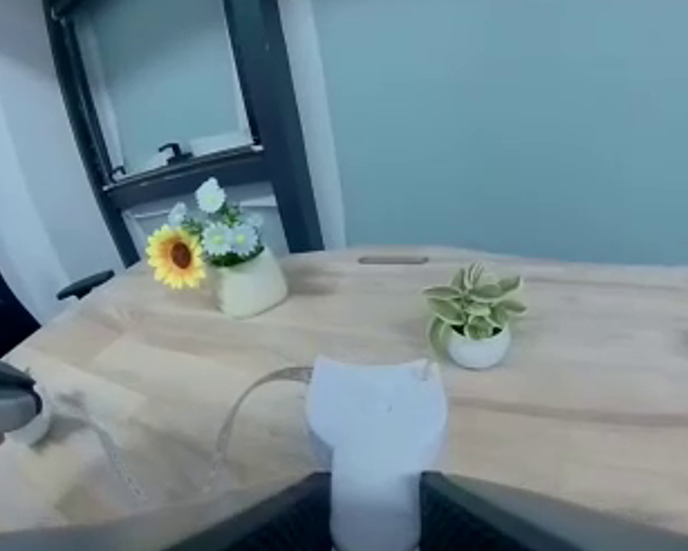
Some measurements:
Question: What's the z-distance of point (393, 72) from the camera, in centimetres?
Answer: About 74.5 cm

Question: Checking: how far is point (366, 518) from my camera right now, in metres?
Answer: About 0.093 m

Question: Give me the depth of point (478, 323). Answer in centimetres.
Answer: About 26.4 cm

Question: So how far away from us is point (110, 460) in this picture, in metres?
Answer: About 0.275 m

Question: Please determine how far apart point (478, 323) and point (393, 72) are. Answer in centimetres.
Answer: About 71.3 cm

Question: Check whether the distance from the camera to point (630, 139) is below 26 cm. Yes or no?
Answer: No

